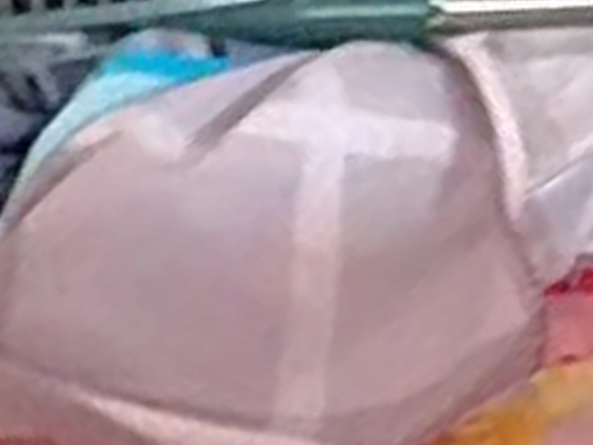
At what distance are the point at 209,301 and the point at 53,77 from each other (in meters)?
0.095

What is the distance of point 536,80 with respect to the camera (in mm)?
615

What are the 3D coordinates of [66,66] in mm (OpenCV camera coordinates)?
(-77, -52, 579)

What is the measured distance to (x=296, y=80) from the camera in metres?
0.573

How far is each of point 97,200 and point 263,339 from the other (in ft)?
0.224

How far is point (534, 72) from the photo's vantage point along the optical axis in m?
0.618

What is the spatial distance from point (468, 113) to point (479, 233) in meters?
0.074

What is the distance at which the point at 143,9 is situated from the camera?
0.604 m

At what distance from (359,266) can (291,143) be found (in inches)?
1.84

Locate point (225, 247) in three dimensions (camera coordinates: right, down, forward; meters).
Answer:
(-0.022, 0.008, 0.545)

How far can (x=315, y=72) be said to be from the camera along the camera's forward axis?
578 millimetres

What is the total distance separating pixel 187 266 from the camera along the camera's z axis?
0.541 metres

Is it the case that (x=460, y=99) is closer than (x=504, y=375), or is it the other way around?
(x=504, y=375)

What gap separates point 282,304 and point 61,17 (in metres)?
0.130

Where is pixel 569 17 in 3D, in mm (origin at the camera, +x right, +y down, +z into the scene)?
(103, -78, 644)

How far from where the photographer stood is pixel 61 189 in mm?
540

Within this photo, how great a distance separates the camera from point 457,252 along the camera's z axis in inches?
21.02

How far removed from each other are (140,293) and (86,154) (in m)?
0.048

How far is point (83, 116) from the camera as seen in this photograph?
55.4cm

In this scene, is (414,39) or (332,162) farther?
(414,39)
